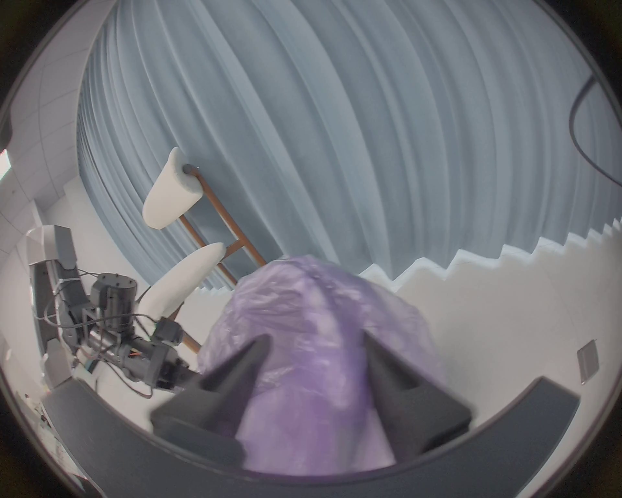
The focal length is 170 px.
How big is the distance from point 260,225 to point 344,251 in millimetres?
372

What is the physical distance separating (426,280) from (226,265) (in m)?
0.97

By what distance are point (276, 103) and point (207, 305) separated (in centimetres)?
132.1

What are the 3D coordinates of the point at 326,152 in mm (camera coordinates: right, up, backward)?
(50, 306, -480)

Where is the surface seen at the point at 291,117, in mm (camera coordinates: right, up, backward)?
(-54, 382, -405)

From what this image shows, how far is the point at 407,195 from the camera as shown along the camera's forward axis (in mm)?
481

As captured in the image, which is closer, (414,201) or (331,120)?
(331,120)

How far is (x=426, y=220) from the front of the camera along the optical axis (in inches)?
20.14

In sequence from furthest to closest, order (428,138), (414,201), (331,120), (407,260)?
(407,260) > (414,201) > (331,120) > (428,138)

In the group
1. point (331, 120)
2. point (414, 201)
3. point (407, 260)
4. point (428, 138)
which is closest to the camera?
point (428, 138)

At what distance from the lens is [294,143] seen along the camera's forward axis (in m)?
0.44

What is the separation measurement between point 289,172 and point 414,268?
0.61 metres

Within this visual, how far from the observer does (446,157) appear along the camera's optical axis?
305mm

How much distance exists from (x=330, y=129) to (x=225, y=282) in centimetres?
104.1

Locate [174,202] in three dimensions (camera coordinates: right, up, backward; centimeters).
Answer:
(-47.6, 16.6, -47.3)

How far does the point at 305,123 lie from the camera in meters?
0.42

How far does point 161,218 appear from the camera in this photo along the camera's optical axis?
55.1 centimetres

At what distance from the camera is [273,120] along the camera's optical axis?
395 mm

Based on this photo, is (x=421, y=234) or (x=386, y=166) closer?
(x=386, y=166)

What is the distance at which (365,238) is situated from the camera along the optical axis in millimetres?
660

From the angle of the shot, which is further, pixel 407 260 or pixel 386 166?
pixel 407 260

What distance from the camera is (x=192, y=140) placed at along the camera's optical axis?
20.47 inches

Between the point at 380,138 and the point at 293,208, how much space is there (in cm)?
39.6
